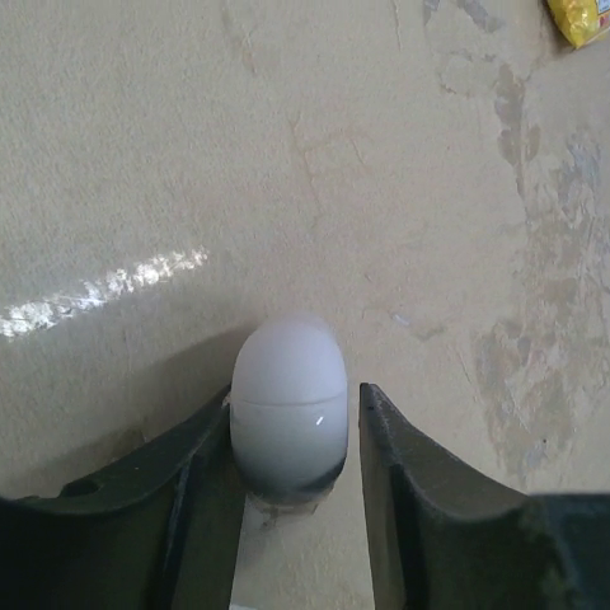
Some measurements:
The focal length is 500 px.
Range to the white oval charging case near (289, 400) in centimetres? 11.0
